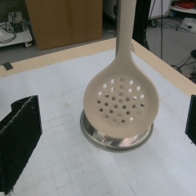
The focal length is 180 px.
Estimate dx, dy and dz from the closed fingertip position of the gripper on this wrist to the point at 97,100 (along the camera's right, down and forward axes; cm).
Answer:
(-0.7, -0.2, 14.4)

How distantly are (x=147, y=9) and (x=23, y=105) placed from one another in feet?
4.474

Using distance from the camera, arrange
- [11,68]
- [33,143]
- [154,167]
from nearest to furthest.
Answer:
[33,143] → [154,167] → [11,68]

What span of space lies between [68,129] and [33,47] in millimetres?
1825

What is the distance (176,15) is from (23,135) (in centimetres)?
292.5

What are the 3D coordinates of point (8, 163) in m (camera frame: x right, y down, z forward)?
(-0.035, 0.025, 0.068)

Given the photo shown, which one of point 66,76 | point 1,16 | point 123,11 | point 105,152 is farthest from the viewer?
point 1,16

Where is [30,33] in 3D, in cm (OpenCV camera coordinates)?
(-79.0, -75.2, 205.8)

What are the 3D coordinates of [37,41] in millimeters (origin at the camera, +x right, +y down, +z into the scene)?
(-632, -589, 1851)

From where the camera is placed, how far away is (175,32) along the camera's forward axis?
2168 millimetres

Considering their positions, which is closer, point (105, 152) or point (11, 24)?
point (105, 152)

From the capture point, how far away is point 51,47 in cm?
193.9

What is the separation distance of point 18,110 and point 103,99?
180 millimetres

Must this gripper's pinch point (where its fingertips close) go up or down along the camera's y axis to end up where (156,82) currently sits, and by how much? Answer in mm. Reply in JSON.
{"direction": "up", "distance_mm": 45}

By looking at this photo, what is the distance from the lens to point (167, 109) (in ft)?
1.272

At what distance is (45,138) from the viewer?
1.105ft

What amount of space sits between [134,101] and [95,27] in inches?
73.89

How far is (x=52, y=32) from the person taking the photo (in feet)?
6.037

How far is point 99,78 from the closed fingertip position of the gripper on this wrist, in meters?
0.135

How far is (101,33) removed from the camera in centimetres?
204.0

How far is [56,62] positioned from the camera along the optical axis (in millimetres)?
558

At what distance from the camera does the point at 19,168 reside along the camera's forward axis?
7.6cm

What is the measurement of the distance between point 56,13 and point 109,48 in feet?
4.524

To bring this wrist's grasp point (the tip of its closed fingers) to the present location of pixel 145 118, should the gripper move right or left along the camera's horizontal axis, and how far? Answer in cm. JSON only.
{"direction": "right", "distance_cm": 6.1}

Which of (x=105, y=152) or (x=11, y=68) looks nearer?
(x=105, y=152)

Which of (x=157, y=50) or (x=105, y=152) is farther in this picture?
(x=157, y=50)

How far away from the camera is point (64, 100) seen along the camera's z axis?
1.343ft
